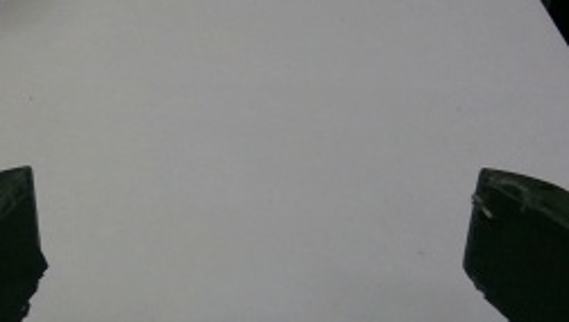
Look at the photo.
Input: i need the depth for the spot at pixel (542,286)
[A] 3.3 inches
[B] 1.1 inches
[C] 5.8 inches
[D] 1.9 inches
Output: A
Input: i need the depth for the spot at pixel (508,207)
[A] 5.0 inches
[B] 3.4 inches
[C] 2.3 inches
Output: B
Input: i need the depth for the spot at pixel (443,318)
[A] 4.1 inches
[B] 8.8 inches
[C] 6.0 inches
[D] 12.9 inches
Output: C
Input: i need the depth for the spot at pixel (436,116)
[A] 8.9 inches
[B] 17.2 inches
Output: A
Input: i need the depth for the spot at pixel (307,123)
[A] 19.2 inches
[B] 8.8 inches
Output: B
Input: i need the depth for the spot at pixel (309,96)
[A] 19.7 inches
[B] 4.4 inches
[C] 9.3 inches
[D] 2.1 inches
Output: C
